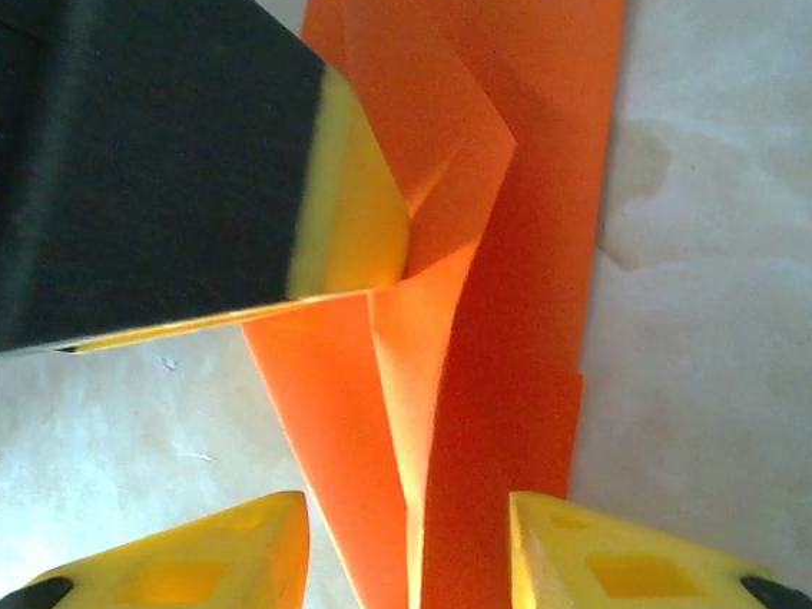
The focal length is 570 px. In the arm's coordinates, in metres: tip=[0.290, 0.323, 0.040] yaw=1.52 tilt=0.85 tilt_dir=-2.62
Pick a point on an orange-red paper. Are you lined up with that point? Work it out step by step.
Orange-red paper: pixel (424, 394)
Where the gripper would land, going straight down: (466, 507)
Gap right in the image ~ -0.004 m
Gap up in the image ~ 0.022 m
Image right, in the arm's axes = (cos(yaw), sin(yaw)) = (cos(1.52), sin(1.52)) = (0.051, 0.999)
Image up, in the arm's axes = (-sin(yaw), cos(yaw)) = (-0.999, 0.051)
Move = gap right * image right + gap up * image up = -0.004 * (0.051, 0.999) + 0.022 * (-0.999, 0.051) = (-0.022, -0.003) m
Target = tip + move = (0.290, 0.323) + (-0.022, -0.003) = (0.268, 0.320) m
Length of the move = sqrt((-0.022)**2 + (-0.003)**2) = 0.022 m
Lined up (within 0.02 m)? 0.022 >= 0.02, so no
